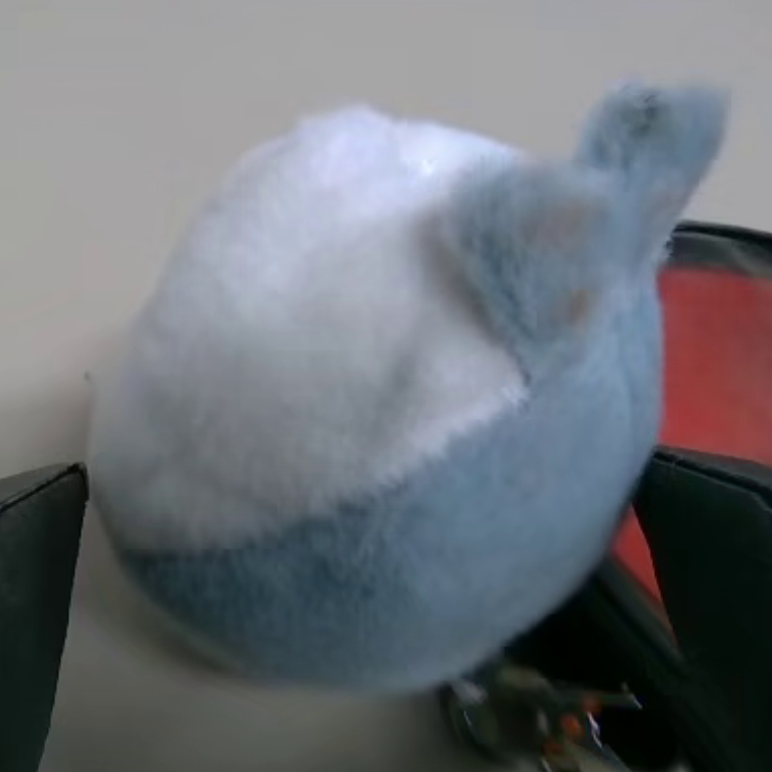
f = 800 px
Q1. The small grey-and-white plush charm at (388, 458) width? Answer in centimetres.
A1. About 6.1 cm

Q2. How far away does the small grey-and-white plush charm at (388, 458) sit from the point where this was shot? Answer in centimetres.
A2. About 7.0 cm

